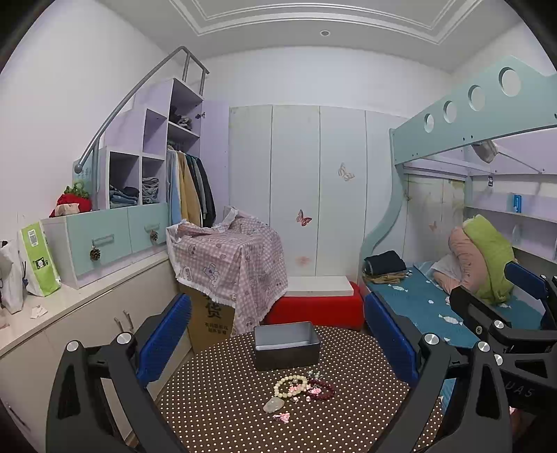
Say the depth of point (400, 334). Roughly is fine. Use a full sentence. Seen from the camera, point (400, 334) lies at a depth of 7 centimetres.
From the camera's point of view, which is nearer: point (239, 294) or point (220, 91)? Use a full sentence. In the comparison between point (239, 294) and point (220, 91), the closer to the camera is point (239, 294).
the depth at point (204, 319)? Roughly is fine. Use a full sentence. The distance from the camera to point (204, 319) is 121 centimetres.
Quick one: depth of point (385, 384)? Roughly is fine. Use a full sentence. Point (385, 384) has a depth from the camera of 34 centimetres.
